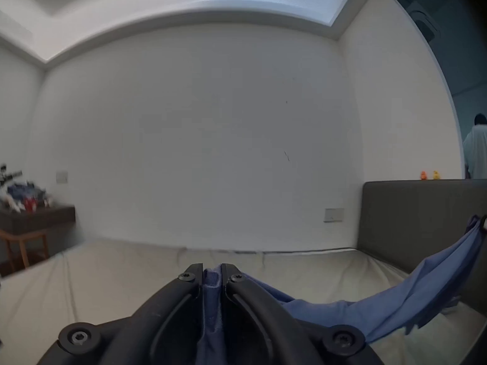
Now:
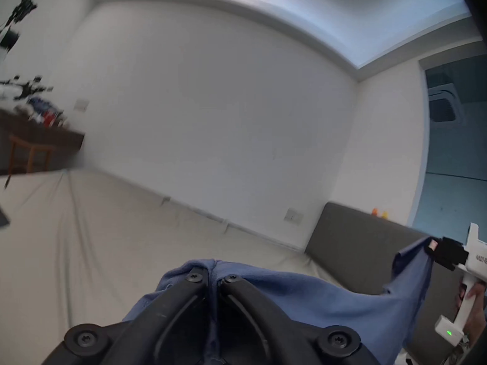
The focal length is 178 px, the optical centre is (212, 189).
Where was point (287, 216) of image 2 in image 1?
[326, 218]
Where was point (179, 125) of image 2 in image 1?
[166, 163]
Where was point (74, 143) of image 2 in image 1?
[66, 219]
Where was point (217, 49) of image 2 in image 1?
[176, 64]
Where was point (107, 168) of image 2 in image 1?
[108, 235]
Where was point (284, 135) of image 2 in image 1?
[287, 127]
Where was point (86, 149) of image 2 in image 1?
[80, 221]
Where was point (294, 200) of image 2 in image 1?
[326, 196]
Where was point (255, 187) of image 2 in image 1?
[278, 200]
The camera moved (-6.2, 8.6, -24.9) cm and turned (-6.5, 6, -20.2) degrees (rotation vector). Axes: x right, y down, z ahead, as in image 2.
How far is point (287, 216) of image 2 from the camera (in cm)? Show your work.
Match in image 1: (326, 218)
Lens distortion: too large to triangulate
Depth ≈ 141.6 cm
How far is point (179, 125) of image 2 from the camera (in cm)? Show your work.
Match in image 1: (166, 163)
Lens distortion: small
With the camera's turn undone = (166, 163) rotated by (6.5, -6, 20.2) degrees = (161, 122)
Shift in x = 161 - 179 = -18 px
Pixels from centre = 161 - 212 = -51 px
Depth = (focal length × move right - pixels from centre × move ahead) / shift = (178 × (-6.2) - (-51) × (-24.9)) / (-18) = (-1103.6 - 1269.9) / (-18) = -2373.5 / (-18) = 131.9 cm
